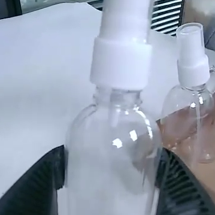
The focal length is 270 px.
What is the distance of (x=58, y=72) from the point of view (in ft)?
1.49

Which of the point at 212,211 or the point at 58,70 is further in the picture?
the point at 58,70

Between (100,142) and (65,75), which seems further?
(65,75)

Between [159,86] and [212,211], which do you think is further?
[159,86]

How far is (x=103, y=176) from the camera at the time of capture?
12.1cm

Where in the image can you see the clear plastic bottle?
(112,167)

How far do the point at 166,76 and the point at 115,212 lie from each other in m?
0.36

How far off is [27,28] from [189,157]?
0.47m

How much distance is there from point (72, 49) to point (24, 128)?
23.2cm

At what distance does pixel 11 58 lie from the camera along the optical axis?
483mm

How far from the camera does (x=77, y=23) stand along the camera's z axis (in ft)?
2.06

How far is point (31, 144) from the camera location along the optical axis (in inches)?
12.73

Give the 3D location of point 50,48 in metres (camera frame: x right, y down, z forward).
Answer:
(-0.109, -0.112, 0.522)

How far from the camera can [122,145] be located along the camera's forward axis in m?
0.12

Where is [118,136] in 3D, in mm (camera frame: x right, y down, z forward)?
(5, 12, 115)

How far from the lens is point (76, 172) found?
4.87 inches

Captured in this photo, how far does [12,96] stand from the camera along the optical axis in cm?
39.6

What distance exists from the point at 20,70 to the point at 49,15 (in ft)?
0.87
